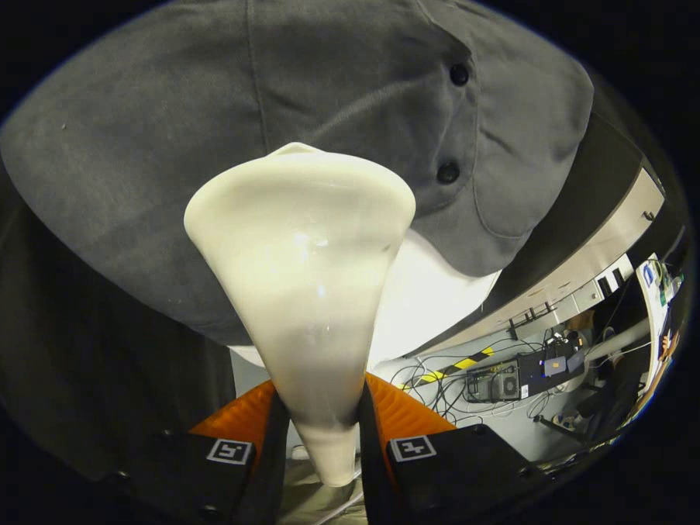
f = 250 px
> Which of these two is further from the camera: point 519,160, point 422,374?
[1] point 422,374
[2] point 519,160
1
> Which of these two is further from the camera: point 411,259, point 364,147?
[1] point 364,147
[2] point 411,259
2
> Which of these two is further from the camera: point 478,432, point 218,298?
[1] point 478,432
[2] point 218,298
2
